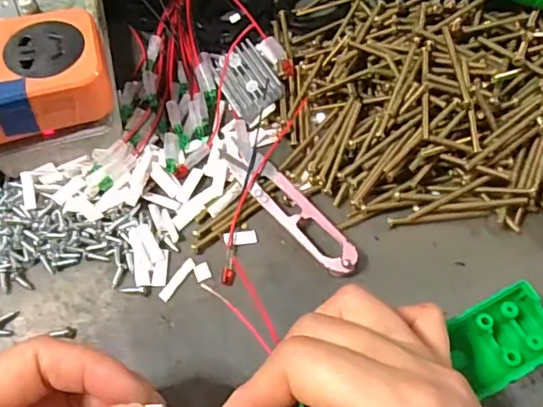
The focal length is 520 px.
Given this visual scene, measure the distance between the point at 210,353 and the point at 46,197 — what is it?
132 mm

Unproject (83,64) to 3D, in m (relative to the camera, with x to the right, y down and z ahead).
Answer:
(-0.098, -0.073, 0.270)

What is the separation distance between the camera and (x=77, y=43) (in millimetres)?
275

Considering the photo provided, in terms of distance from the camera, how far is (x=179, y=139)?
0.32 m

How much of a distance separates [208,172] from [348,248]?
94 mm

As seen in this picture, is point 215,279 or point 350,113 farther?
point 350,113

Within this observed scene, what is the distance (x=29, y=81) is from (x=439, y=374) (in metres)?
0.23

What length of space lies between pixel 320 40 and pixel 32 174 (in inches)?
7.89

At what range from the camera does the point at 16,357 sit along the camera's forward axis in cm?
17.7

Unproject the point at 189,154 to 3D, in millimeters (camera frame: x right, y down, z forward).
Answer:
(-50, -30, 316)

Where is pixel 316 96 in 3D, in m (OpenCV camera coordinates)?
(0.027, -0.065, 0.318)

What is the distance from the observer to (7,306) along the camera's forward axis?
0.28 meters

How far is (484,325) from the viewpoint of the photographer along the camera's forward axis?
0.23 meters

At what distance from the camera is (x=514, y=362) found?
0.735 feet

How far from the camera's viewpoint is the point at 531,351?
230 millimetres

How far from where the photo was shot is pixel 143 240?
11.19 inches

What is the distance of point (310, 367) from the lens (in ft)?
0.54

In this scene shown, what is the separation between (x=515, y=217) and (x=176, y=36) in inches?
9.35

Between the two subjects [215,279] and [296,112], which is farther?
[296,112]

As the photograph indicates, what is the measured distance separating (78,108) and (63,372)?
14.9 cm
